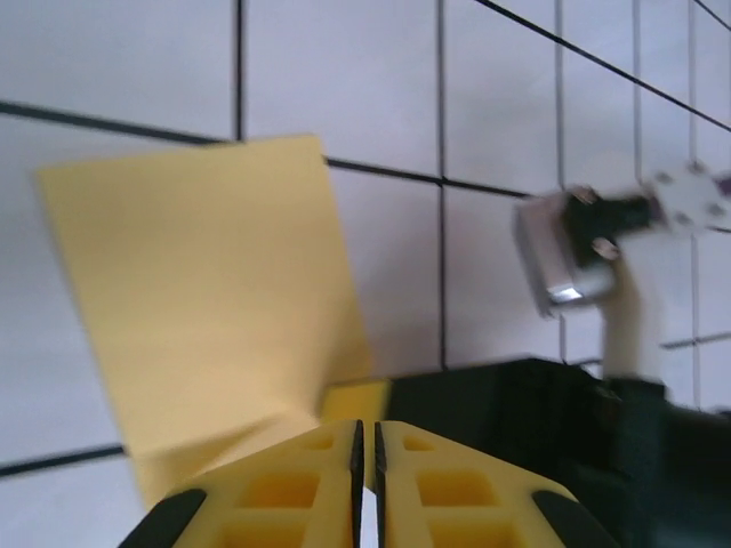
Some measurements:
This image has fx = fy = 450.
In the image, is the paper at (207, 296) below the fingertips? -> No.
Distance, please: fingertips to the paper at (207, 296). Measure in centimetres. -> 8.6 centimetres in a straight line.
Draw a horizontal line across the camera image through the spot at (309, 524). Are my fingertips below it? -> No.
